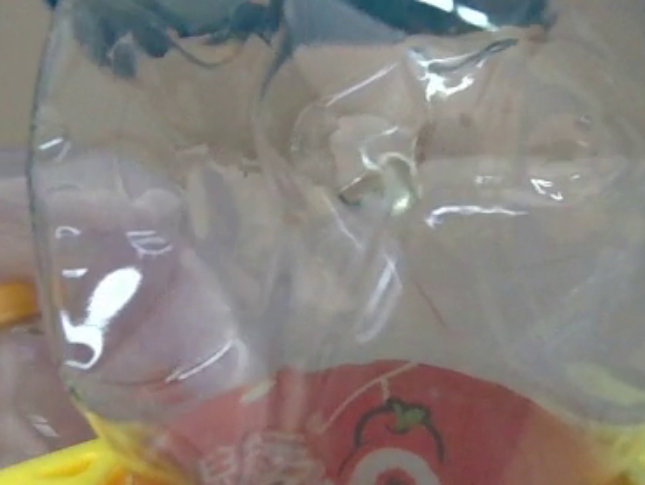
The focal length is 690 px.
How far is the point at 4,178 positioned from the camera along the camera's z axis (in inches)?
11.55

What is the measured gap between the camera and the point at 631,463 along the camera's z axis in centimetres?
8.0

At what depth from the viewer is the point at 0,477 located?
0.081 m

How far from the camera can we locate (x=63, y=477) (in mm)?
81
